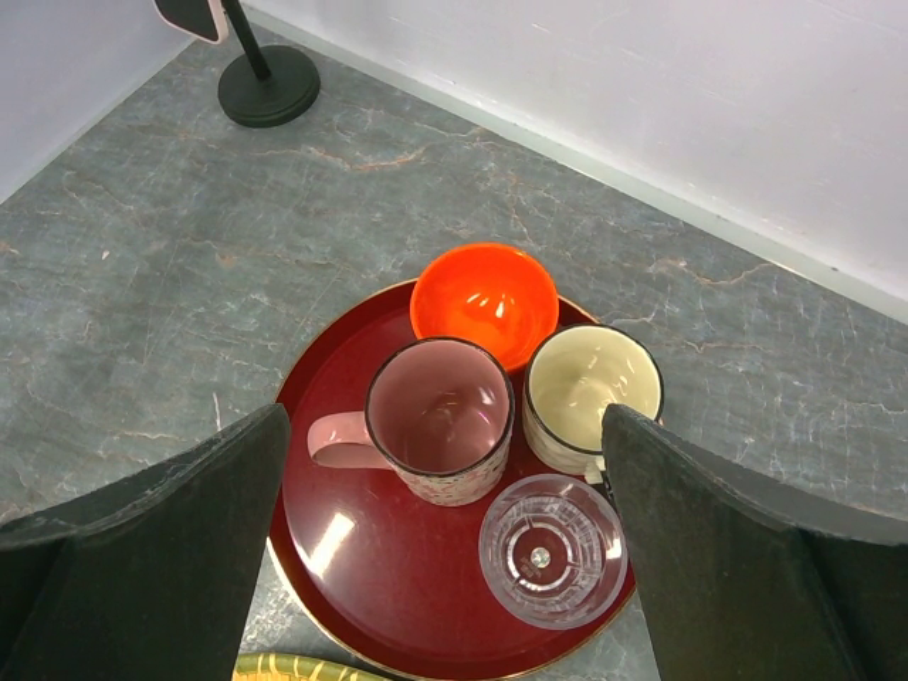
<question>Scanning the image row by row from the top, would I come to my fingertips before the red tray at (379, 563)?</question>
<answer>Yes.</answer>
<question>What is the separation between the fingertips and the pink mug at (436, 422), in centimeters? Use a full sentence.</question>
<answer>From the fingertips, the distance to the pink mug at (436, 422) comes to 27.9 cm.</answer>
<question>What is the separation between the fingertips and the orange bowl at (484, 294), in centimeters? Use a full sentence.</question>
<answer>From the fingertips, the distance to the orange bowl at (484, 294) comes to 30.6 cm.</answer>
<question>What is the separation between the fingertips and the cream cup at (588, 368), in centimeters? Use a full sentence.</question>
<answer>From the fingertips, the distance to the cream cup at (588, 368) comes to 27.2 cm.</answer>
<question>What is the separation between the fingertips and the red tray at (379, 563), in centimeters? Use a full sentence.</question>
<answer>From the fingertips, the distance to the red tray at (379, 563) comes to 29.1 cm.</answer>
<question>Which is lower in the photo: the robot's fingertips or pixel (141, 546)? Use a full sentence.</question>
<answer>In the photo, pixel (141, 546) appears lower than the robot's fingertips.</answer>
